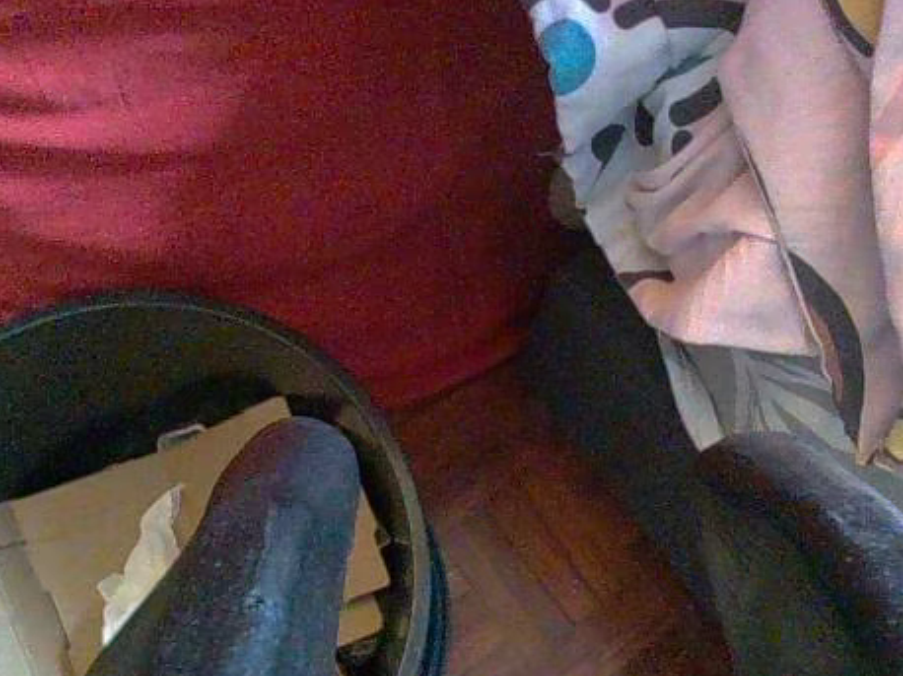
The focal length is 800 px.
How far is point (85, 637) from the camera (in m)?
0.513
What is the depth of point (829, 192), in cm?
26.7
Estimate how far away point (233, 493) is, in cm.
8.0
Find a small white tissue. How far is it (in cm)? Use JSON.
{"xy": [156, 550], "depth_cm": 53.8}
